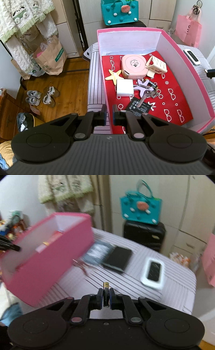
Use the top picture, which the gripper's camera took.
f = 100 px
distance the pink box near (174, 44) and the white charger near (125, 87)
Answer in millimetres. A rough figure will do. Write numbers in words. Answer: one hundred eighty-three millimetres
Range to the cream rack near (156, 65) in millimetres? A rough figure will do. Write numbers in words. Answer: two hundred twenty-five millimetres
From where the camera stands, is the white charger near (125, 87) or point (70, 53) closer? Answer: the white charger near (125, 87)
